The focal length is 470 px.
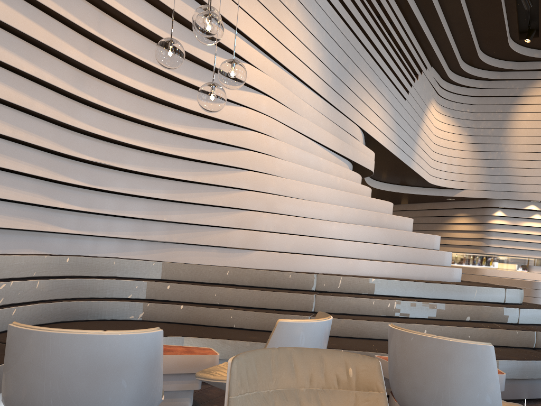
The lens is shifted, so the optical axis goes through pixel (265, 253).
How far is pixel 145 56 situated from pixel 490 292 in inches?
160

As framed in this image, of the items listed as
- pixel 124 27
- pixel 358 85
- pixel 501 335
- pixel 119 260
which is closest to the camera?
pixel 124 27

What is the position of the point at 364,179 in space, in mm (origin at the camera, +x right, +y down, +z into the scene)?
(2060, -1527, 9625)

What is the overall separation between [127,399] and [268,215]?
9.28ft

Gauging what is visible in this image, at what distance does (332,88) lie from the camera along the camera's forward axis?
5.55 m

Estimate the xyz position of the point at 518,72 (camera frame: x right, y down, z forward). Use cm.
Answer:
(570, -406, 1048)

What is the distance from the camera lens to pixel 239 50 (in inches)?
154

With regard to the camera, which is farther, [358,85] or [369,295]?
[358,85]

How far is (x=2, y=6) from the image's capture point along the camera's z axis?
2432mm

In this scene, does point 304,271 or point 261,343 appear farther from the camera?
point 304,271

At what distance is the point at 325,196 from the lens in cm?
488

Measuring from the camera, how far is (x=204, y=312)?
407cm

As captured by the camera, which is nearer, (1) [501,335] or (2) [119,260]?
(2) [119,260]

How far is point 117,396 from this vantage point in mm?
1702

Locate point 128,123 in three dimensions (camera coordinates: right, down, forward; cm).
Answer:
(-104, -98, 353)

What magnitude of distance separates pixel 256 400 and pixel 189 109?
287cm

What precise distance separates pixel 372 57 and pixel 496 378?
5658 mm

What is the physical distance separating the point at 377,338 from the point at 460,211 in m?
8.68

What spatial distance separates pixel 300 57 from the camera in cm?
479

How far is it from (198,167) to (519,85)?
955cm

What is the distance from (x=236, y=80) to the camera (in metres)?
2.64

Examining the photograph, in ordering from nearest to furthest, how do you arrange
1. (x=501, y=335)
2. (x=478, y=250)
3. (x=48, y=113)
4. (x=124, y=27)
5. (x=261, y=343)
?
(x=48, y=113) < (x=124, y=27) < (x=261, y=343) < (x=501, y=335) < (x=478, y=250)

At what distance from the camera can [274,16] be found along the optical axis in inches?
170
